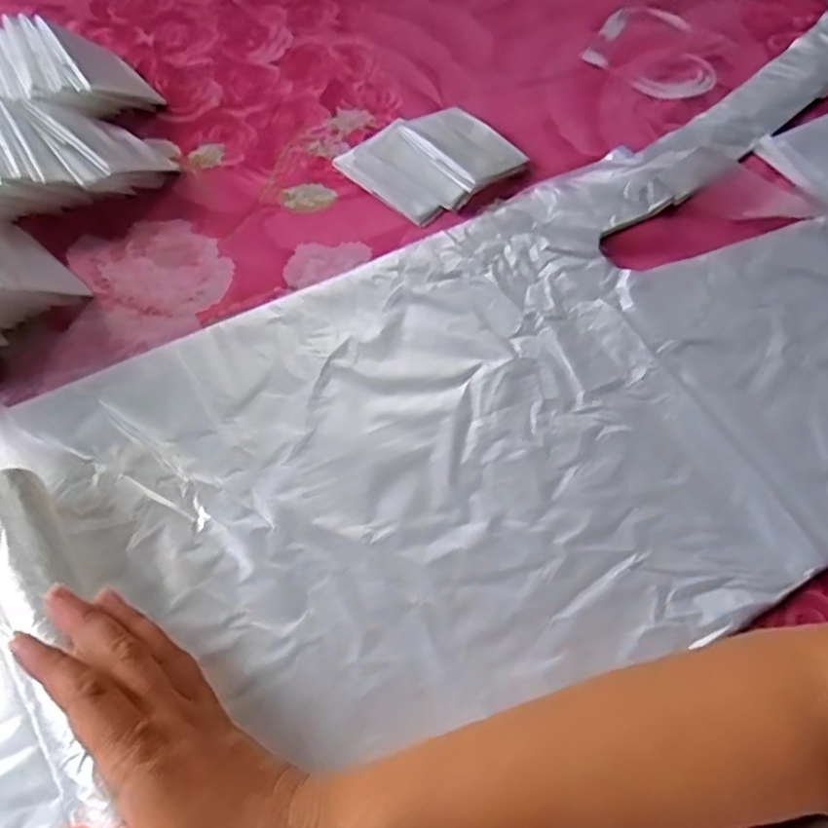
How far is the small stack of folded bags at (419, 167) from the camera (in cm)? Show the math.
Edge pixels: (334, 164), (528, 160)
Physical size ≈ 14.3 cm
Apparent size = √((528 − 334)² + (164 − 160)²) = 194 px
Focal length ≈ 680 px
Depth = focal length × physical size ÷ apparent size = 680 × 14.3 ÷ 194 = 50.1 cm
